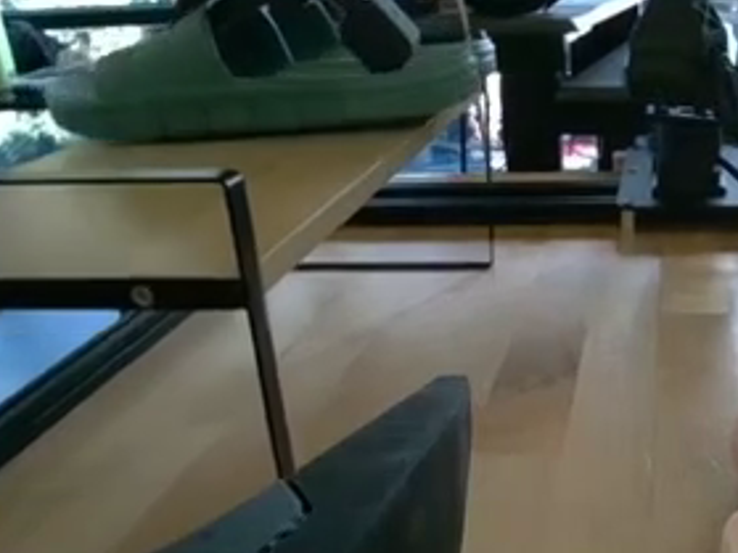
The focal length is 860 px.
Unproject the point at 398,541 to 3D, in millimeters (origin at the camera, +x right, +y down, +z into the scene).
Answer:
(3, 22, 73)

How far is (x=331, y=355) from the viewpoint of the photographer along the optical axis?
0.588 m

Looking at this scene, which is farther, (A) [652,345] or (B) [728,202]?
(B) [728,202]

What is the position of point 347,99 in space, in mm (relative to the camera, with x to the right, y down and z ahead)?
(-10, -97, 479)

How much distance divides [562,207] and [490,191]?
0.084 metres

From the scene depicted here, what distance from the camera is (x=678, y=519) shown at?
0.370 m

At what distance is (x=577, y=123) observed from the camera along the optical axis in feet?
3.380

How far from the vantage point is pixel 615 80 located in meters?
1.030

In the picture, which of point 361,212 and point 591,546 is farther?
point 361,212

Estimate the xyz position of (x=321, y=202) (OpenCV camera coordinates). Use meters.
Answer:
(-0.018, -0.031, 0.365)

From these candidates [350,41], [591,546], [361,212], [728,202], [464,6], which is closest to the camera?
[591,546]

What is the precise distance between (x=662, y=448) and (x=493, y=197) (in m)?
0.420

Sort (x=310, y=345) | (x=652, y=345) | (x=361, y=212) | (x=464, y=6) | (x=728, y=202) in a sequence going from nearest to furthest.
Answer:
(x=652, y=345) < (x=310, y=345) < (x=728, y=202) < (x=361, y=212) < (x=464, y=6)

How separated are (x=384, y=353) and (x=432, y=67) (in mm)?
197

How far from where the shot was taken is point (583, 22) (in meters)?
1.044

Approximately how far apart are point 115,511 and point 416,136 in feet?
0.795

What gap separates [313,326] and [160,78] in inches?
9.21

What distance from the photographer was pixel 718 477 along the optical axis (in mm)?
394

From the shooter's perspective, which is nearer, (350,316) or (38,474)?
(38,474)

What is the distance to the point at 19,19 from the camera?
9.810 feet

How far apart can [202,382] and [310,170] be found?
0.213m

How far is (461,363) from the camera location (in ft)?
1.808

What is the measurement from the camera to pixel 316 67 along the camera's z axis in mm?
487
